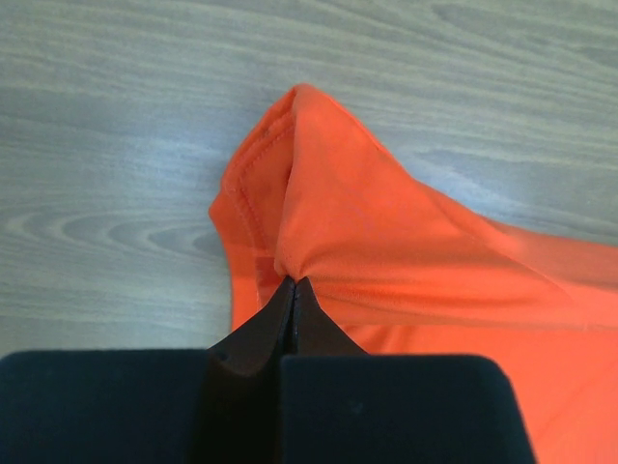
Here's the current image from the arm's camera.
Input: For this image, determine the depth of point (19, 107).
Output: Roughly 0.213 meters
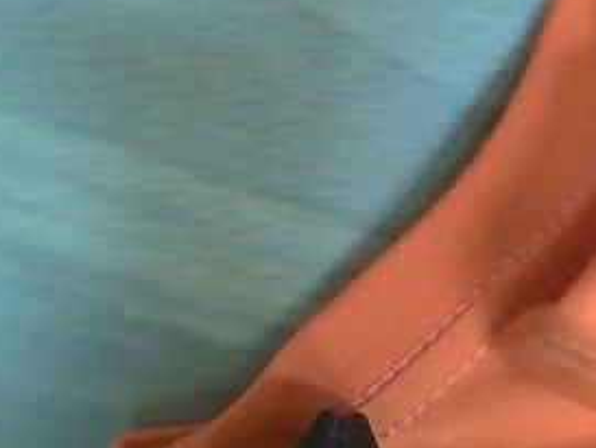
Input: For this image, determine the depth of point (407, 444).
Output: Roughly 0.151 meters
